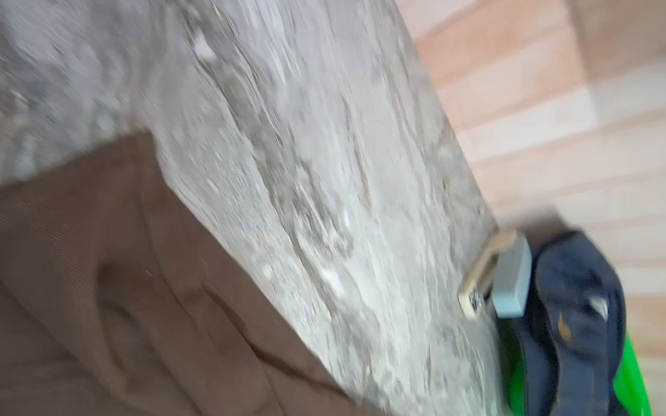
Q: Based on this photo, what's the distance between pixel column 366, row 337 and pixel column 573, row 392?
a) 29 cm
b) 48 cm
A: a
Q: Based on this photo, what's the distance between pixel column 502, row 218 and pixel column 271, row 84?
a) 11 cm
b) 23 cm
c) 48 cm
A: c
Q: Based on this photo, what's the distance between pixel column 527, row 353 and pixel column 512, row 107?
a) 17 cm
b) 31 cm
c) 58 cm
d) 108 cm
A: b
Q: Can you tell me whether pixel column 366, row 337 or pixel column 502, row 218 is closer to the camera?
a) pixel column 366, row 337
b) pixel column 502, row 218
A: a
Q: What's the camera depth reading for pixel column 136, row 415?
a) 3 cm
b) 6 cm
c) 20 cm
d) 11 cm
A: c
